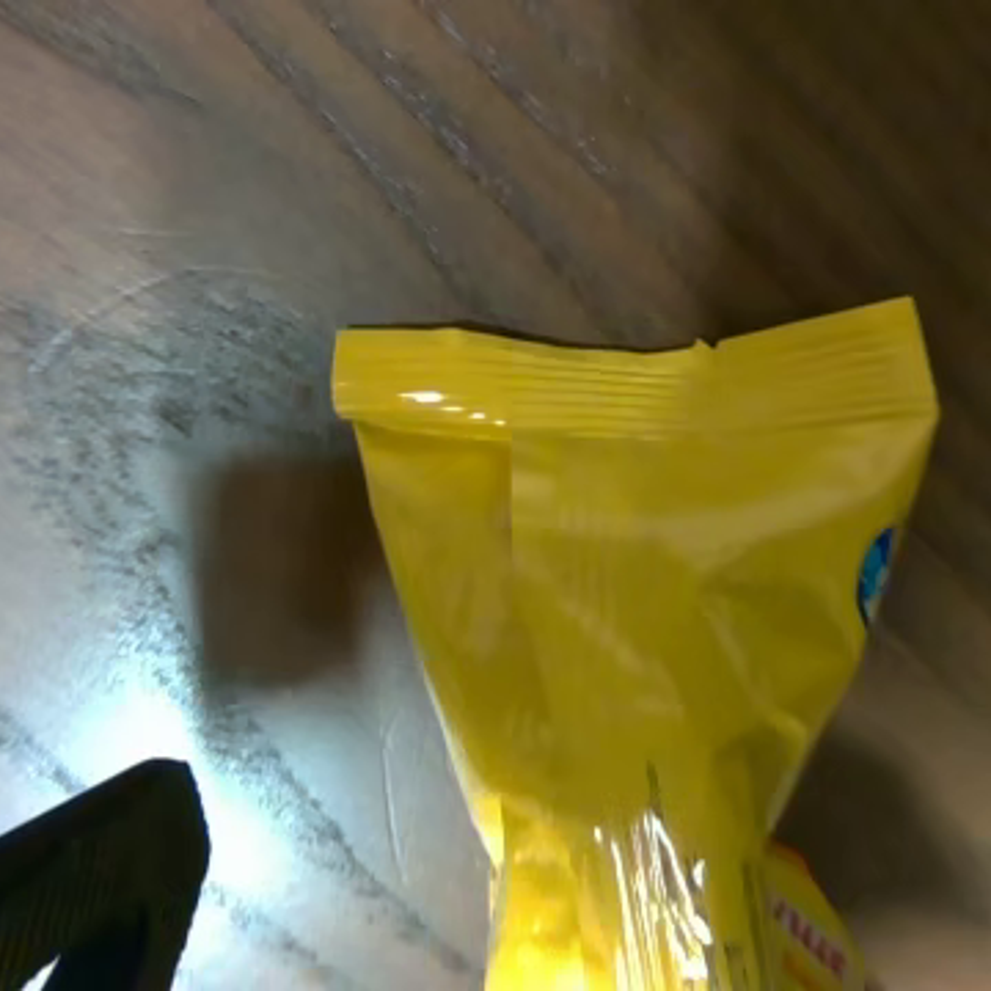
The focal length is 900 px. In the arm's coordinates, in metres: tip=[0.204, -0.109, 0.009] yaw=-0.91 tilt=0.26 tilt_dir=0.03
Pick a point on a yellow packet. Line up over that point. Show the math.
Yellow packet: pixel (640, 505)
Where the gripper would land: (597, 812)
Error right in the image ~ 0.004 m
Error up in the image ~ 0.033 m
Image right, in the arm's axes = (cos(yaw), sin(yaw)) = (cos(-0.91), sin(-0.91)) = (0.614, -0.790)
Image up, in the arm's axes = (-sin(yaw), cos(yaw)) = (0.790, 0.614)
Move = error right * image right + error up * image up = 0.004 * (0.614, -0.790) + 0.033 * (0.790, 0.614) = (0.029, 0.017) m
New position = tip + move = (0.204, -0.109) + (0.029, 0.017) = (0.233, -0.092) m
Distance to move = sqrt(0.029**2 + 0.017**2) = 0.034 m
Lined up already (within 0.02 m)? 0.034 >= 0.02, so no
